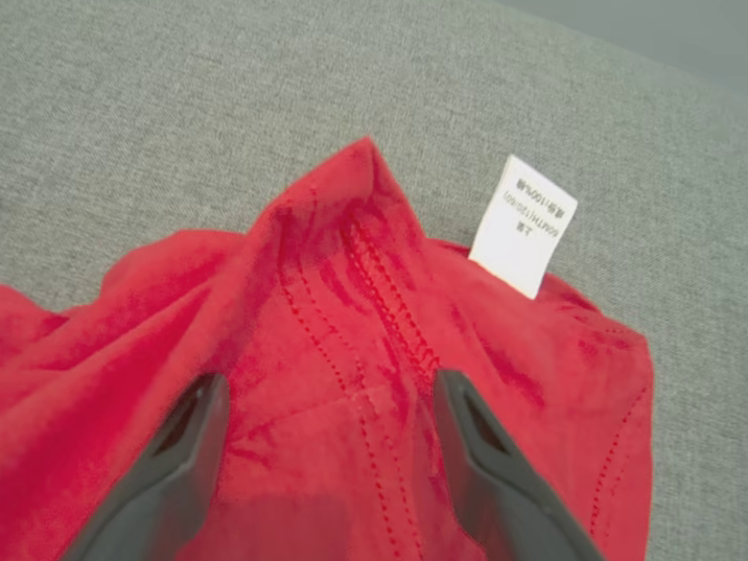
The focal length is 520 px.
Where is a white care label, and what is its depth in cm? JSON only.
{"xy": [531, 209], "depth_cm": 13.8}
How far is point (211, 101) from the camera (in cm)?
17.3
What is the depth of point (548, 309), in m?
0.152
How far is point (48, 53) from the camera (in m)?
0.169
